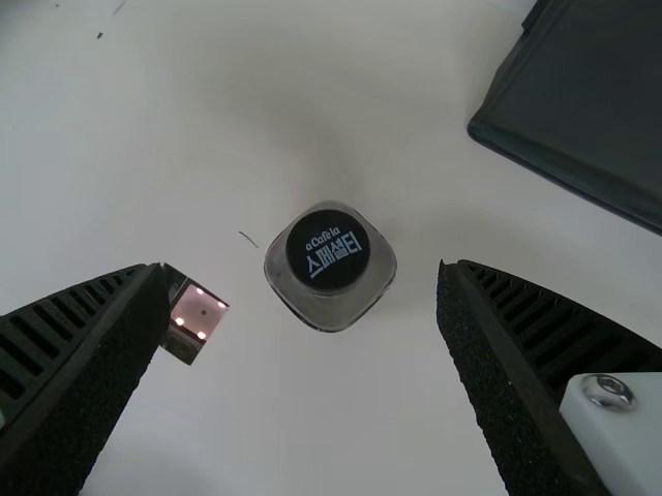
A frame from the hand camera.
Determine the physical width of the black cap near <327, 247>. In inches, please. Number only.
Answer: 1.5
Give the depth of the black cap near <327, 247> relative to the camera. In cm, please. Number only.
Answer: 18.5
